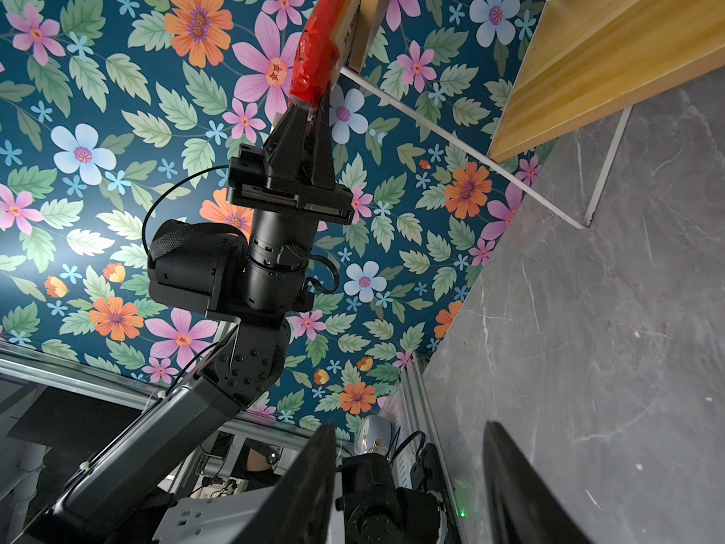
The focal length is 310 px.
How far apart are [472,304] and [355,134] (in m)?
0.36

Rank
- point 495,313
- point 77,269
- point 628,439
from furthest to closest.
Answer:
point 77,269 → point 495,313 → point 628,439

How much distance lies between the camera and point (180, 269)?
298mm

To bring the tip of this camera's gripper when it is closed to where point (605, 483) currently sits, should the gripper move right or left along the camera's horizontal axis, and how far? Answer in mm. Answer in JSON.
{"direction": "right", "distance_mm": 198}

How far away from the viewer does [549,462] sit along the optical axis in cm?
29.8

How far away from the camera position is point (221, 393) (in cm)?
30.9

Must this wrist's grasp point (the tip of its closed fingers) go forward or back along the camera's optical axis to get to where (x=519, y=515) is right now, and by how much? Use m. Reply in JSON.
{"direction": "back", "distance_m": 0.034}

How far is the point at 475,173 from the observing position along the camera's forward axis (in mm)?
571

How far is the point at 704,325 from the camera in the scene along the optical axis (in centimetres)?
20.8

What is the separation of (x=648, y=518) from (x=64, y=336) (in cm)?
90.3

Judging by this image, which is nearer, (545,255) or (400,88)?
(545,255)

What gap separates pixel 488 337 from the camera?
0.47m

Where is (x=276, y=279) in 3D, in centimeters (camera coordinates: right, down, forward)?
(-7.7, 0.6, 30.1)

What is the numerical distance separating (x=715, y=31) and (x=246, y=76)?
0.56 m

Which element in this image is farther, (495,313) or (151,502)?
(495,313)

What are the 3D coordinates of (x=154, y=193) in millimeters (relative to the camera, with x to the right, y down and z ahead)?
(-354, -128, 584)

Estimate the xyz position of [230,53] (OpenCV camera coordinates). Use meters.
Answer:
(-0.203, -0.324, 0.506)

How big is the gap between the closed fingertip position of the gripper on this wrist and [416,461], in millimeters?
480

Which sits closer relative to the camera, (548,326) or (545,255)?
(548,326)

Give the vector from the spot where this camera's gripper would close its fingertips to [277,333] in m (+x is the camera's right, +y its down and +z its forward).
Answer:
(-0.092, 0.008, 0.218)

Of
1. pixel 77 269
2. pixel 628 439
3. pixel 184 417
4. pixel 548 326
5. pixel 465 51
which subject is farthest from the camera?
pixel 77 269

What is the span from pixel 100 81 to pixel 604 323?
766 millimetres

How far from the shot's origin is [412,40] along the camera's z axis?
0.50m

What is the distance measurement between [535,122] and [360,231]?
0.39 m

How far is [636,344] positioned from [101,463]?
503 mm

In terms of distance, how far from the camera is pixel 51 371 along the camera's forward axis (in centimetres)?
66.6

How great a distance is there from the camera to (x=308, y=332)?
2.254ft
